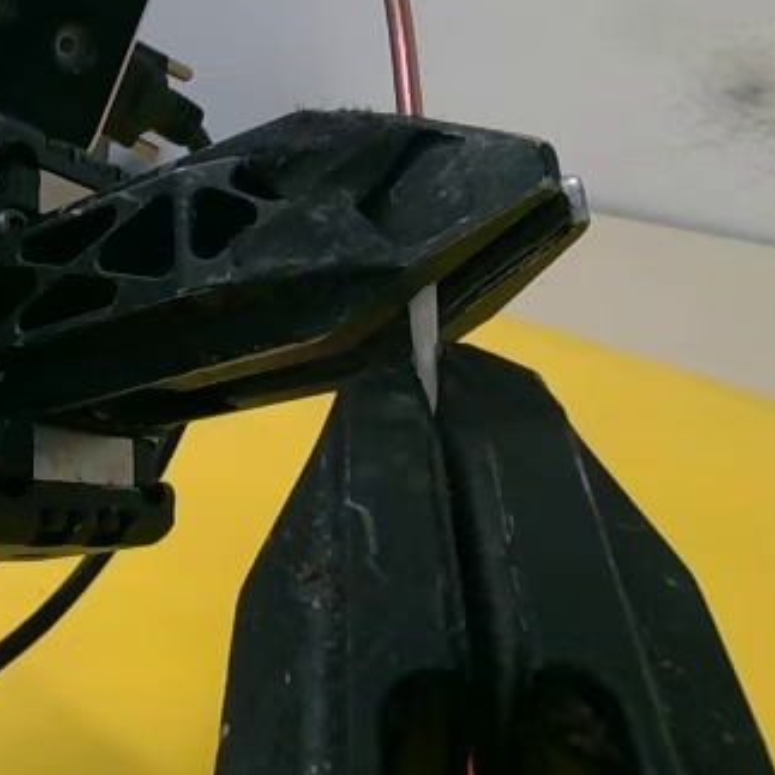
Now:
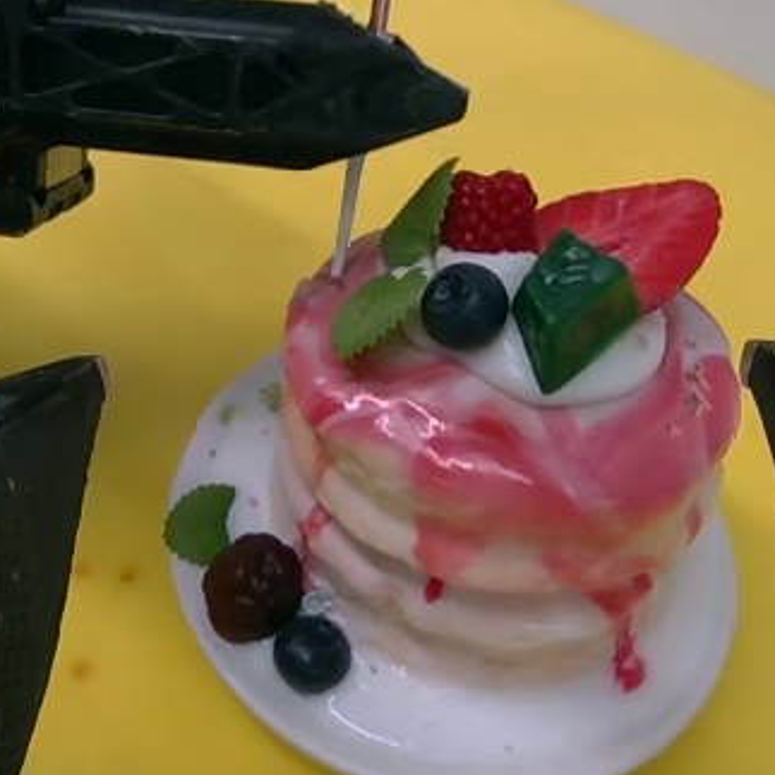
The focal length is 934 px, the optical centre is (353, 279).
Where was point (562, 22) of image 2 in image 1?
[559, 354]
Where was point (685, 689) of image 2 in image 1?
out of view
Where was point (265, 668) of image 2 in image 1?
out of view
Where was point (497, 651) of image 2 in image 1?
out of view
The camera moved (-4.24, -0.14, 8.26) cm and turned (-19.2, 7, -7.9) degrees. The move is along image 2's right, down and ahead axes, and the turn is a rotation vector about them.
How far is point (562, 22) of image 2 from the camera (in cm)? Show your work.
Match in image 1: (559, 354)
Lens distortion: small
With the camera's turn undone = (559, 354) rotated by (19.2, -7, 7.9) degrees = (455, 58)
Shift in x = 455 - 562 = -107 px
Pixels from centre = 455 - 353 = 102 px
Depth = (focal length * move right - pixels from centre * move ahead) / shift = (934 * (-4.24) - 102 * 8.26) / (-107) = (-3960.16 - 842.52) / (-107) = -4802.68 / (-107) = 44.9 cm
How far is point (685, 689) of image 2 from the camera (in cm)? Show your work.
Match in image 1: out of view, so can't triangulate
Depth ≈ 17.9 cm
